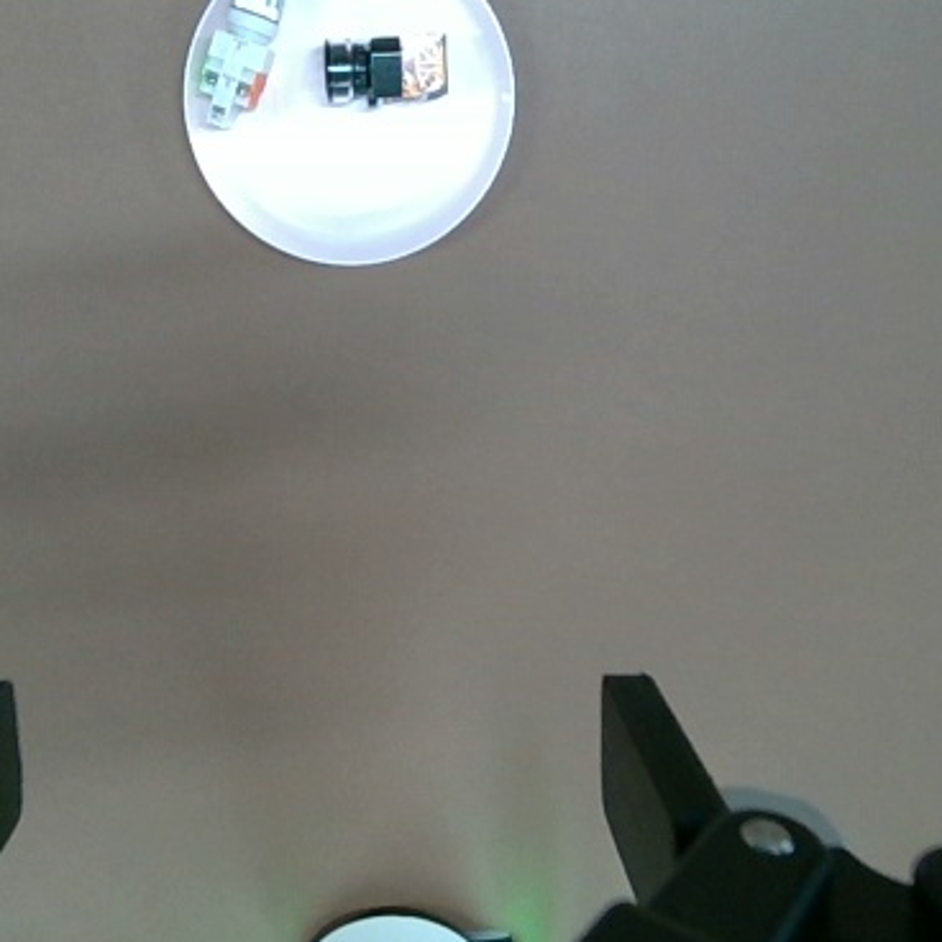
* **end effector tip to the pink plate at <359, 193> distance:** 44.1 cm.
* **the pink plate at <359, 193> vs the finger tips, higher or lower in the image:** Higher.
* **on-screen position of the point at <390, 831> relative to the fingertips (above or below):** Below.
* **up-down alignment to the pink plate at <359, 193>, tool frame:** Up 9.4 cm.
